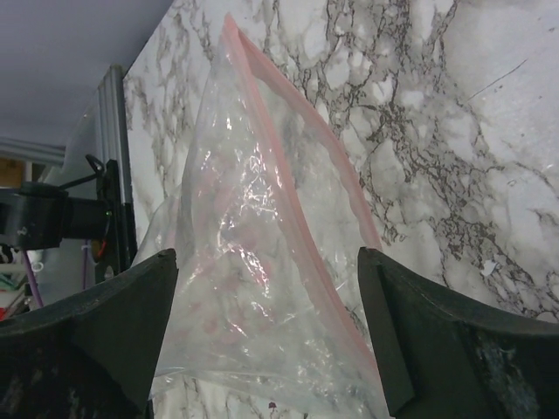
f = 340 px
Operator: What's the depth to the bag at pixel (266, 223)? I need it in centimeters. A rough figure will do. Just the number.
Robot: 30
